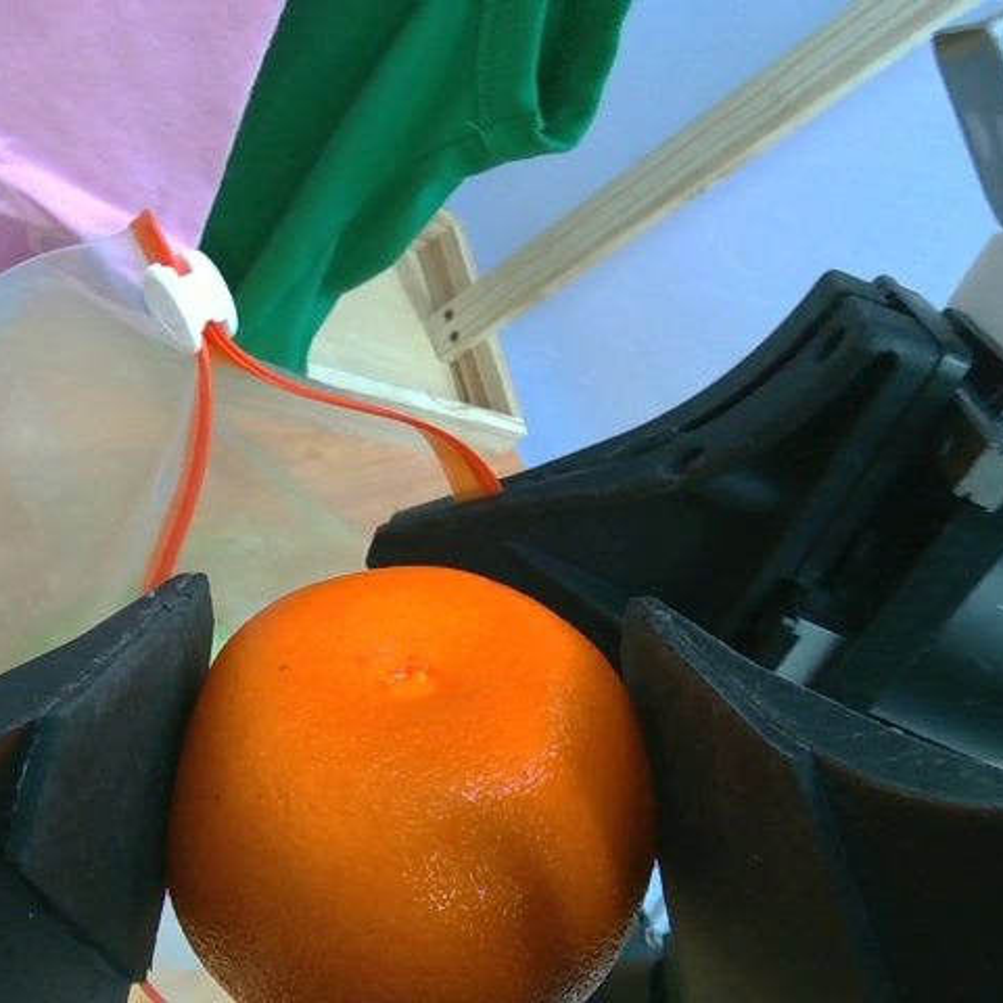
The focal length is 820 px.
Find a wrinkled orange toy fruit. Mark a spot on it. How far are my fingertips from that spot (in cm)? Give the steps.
Where the fingertips would meet: pixel (420, 610), depth ≈ 14.9 cm
Wrinkled orange toy fruit: pixel (414, 813), depth ≈ 9.5 cm
Forward = object depth - fingertip depth = 9.5 - 14.9 = -5.4 cm
Right of the fingertips ≈ 0.0 cm
Down from the fingertips ≈ 1.7 cm
Distance = √(forward² + right² + down²) = √((-5.4)² + 0.0² + 1.7²) = 5.7 cm
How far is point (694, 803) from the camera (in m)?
0.11
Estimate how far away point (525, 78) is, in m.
0.27
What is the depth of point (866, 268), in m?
0.63
